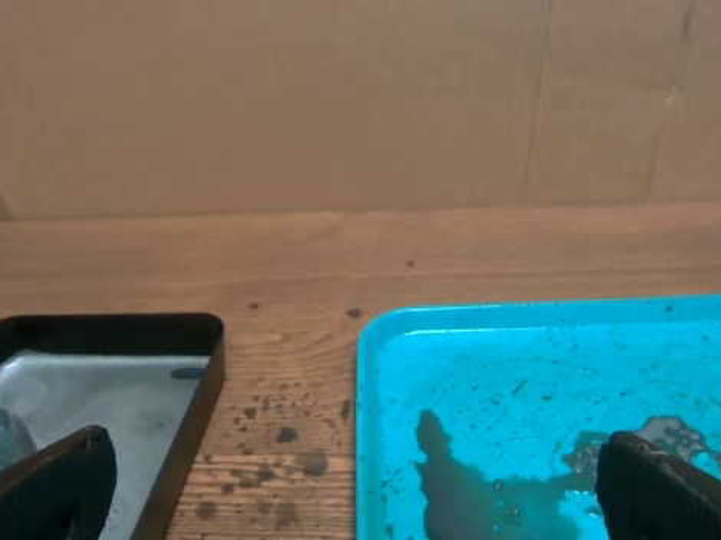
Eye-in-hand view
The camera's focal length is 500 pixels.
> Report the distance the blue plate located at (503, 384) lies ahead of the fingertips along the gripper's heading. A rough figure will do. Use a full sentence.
The blue plate located at (503, 384) lies ahead of the gripper tips, along the gripper axis, by 20 centimetres.
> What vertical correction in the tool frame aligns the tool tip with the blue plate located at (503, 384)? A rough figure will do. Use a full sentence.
The up/down move of the end effector in its own frame that lines it up with the blue plate located at (503, 384) is 14 centimetres down.
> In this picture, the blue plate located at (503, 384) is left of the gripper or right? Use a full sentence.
Compared with the jaws, the blue plate located at (503, 384) is off to the right.
